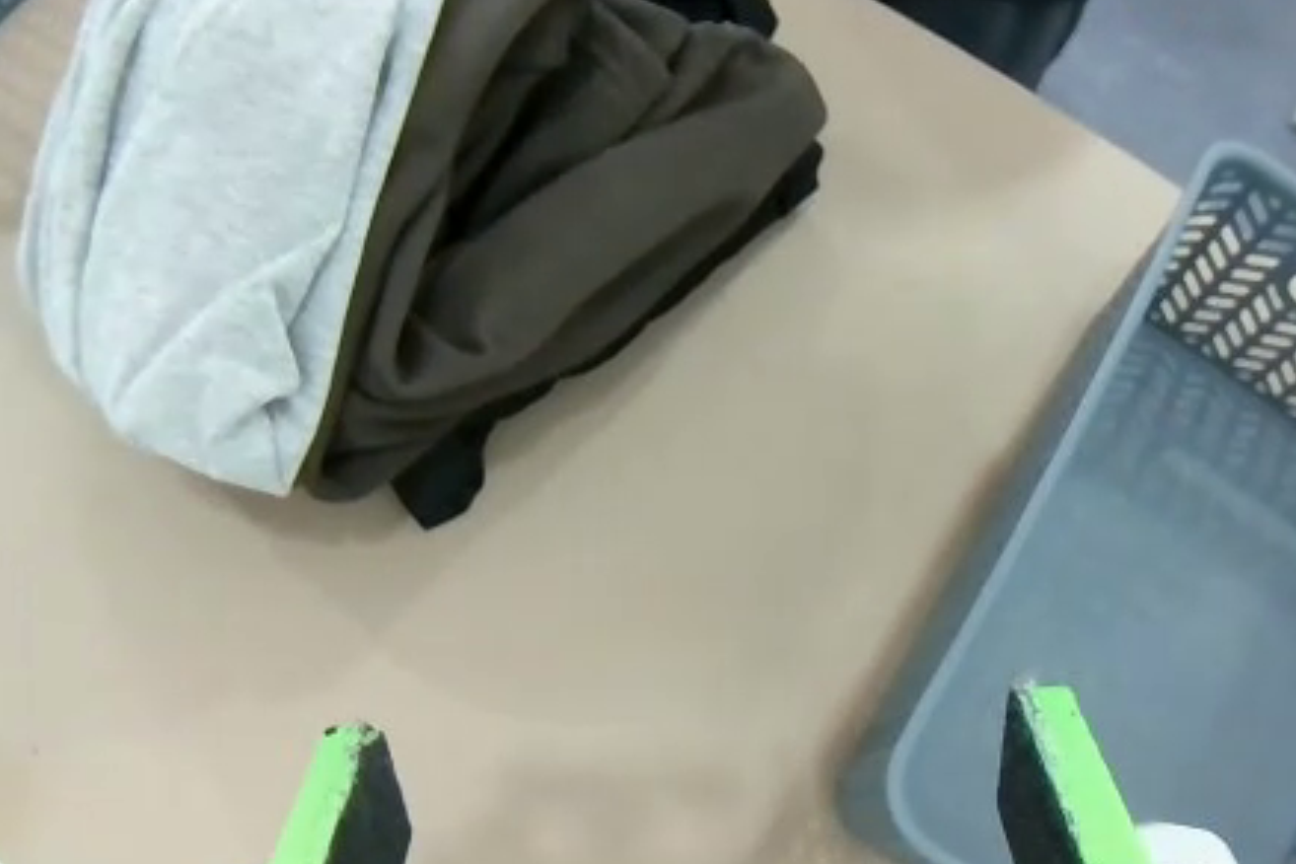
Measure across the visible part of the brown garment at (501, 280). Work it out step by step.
True span ≈ 19.9 cm
Edge pixels: (384, 484), (660, 8)
Span in pixels = √((660 − 384)² + (484 − 8)²) = 550 px
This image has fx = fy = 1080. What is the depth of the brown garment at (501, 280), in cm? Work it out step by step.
Distance from the camera = focal length × true span ÷ span in pixels = 1080 × 19.9 ÷ 550 = 39.1 cm
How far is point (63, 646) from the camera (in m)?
0.387
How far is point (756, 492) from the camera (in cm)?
45.1
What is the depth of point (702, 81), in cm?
37.6
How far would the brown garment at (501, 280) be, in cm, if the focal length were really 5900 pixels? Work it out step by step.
Distance from the camera = focal length × true span ÷ span in pixels = 5900 × 19.9 ÷ 550 = 213.5 cm
